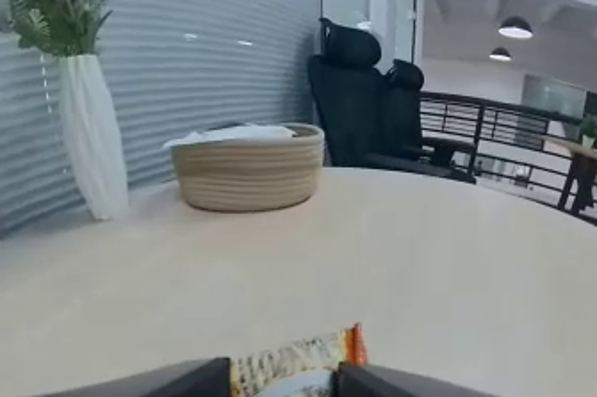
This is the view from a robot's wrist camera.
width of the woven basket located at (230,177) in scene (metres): 0.083
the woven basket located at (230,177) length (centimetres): 18.5
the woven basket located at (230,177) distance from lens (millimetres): 309
